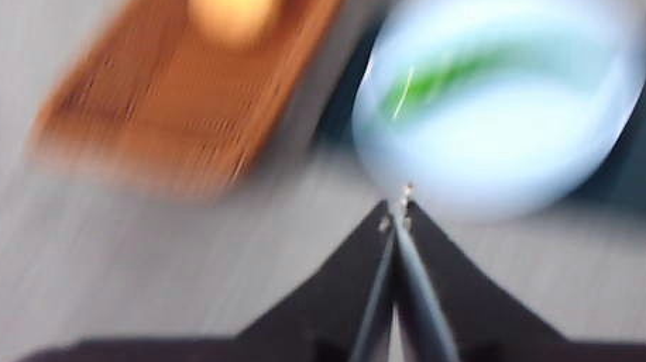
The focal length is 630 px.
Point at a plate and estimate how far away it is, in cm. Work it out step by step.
Location: (567, 140)
Endpoints: (379, 42), (621, 132)
Apparent span = sqrt((621 - 379)**2 + (132 - 42)**2) = 258 px
Physical span ~ 18.9 cm
Depth = focal length * physical span / apparent span = 630 * 18.9 / 258 = 46.2 cm
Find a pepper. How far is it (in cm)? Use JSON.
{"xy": [456, 76], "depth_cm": 48.4}
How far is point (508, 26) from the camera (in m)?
0.501
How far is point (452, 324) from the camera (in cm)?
8.3
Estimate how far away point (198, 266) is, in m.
0.443
